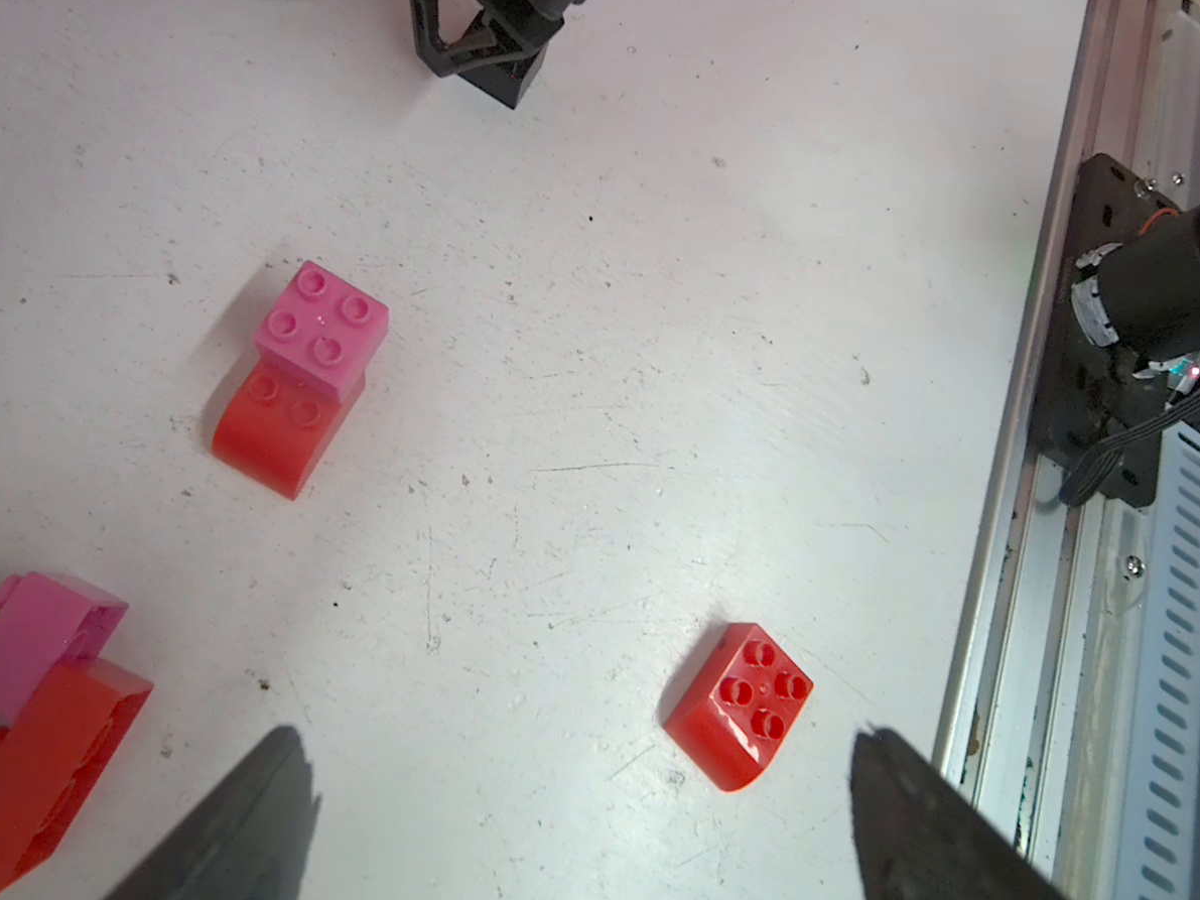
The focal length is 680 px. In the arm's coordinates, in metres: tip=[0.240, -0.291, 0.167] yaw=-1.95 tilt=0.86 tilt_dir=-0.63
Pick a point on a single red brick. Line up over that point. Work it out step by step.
Single red brick: pixel (739, 703)
Where the gripper would land: (448, 701)
Error right in the picture ≈ 0.101 m
Error up in the picture ≈ -0.002 m
Picture right, in the arm's axes = (cos(yaw), sin(yaw)) = (cos(-1.95), sin(-1.95)) = (-0.370, -0.929)
Picture up, in the arm's axes = (-sin(yaw), cos(yaw)) = (0.929, -0.370)
Move = error right × picture right + error up × picture up = 0.101 × (-0.370, -0.929) + (-0.002) × (0.929, -0.370) = (-0.039, -0.093) m
Goal = tip + move = (0.240, -0.291) + (-0.039, -0.093) = (0.201, -0.384) m
Distance to move = √((-0.039)² + (-0.093)²) = 0.101 m
Lined up to begin with (within 0.02 m)? 0.101 ≥ 0.02, so no
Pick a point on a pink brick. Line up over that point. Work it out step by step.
Pink brick: pixel (320, 324)
Where the gripper would land: (448, 701)
Error right in the picture ≈ -0.052 m
Error up in the picture ≈ 0.109 m
Picture right, in the arm's axes = (cos(yaw), sin(yaw)) = (cos(-1.95), sin(-1.95)) = (-0.370, -0.929)
Picture up, in the arm's axes = (-sin(yaw), cos(yaw)) = (0.929, -0.370)
Move = error right × picture right + error up × picture up = -0.052 × (-0.370, -0.929) + 0.109 × (0.929, -0.370) = (0.121, 0.008) m
Goal = tip + move = (0.240, -0.291) + (0.121, 0.008) = (0.361, -0.283) m
Distance to move = √(0.121² + 0.008²) = 0.121 m
Lined up to begin with (within 0.02 m)? 0.121 ≥ 0.02, so no
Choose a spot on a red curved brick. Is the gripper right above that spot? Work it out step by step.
Red curved brick: pixel (273, 443)
Where the gripper would land: (448, 701)
Error right in the picture ≈ -0.065 m
Error up in the picture ≈ 0.075 m
Picture right, in the arm's axes = (cos(yaw), sin(yaw)) = (cos(-1.95), sin(-1.95)) = (-0.370, -0.929)
Picture up, in the arm's axes = (-sin(yaw), cos(yaw)) = (0.929, -0.370)
Move = error right × picture right + error up × picture up = -0.065 × (-0.370, -0.929) + 0.075 × (0.929, -0.370) = (0.094, 0.033) m
Goal = tip + move = (0.240, -0.291) + (0.094, 0.033) = (0.334, -0.258) m
Distance to move = √(0.094² + 0.033²) = 0.100 m
Lined up (within 0.02 m)? 0.100 ≥ 0.02, so no
